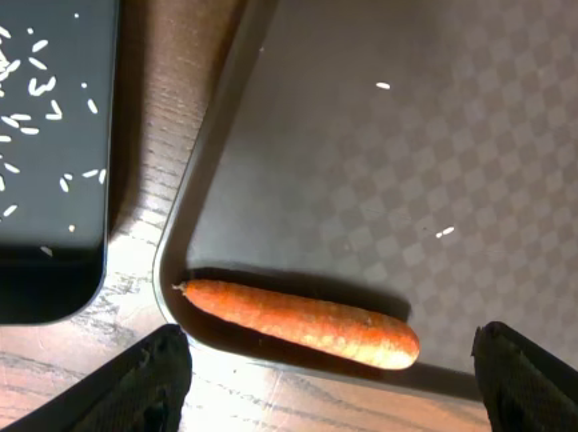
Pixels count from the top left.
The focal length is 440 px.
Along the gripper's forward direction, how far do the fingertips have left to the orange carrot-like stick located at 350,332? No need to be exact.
Approx. 100 mm

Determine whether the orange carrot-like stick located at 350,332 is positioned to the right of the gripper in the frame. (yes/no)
Yes

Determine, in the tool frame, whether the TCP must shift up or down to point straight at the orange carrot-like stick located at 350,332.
Down

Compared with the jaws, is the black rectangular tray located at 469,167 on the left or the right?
Right

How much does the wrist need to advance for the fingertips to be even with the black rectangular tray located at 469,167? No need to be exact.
Approx. 158 mm

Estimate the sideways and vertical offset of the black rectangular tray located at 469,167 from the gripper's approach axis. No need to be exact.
Right: 80 mm and down: 24 mm

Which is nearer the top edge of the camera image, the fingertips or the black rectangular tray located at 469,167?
The black rectangular tray located at 469,167

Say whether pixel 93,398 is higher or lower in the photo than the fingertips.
Lower

